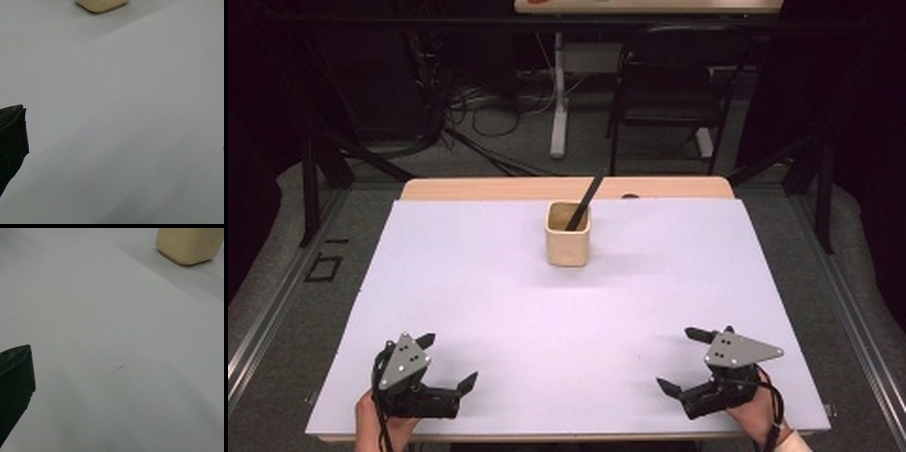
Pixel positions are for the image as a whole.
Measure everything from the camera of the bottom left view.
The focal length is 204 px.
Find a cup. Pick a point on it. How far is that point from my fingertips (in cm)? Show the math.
Where the fingertips would meet: pixel (129, 351), depth: about 11.2 cm
Cup: pixel (190, 245), depth: about 28.1 cm
Ahead = object depth - fingertip depth = 28.1 - 11.2 = 16.9 cm
Right of the fingertips: about 9.9 cm
Down from the fingertips: about -13.8 cm
Straight-line distance = sqrt(ahead^2 + right^2 + down^2) = sqrt(16.9^2 + 9.9^2 + (-13.8)^2) = 24.0 cm
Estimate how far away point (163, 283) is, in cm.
27.3
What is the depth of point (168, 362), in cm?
18.3
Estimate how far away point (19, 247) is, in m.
0.33
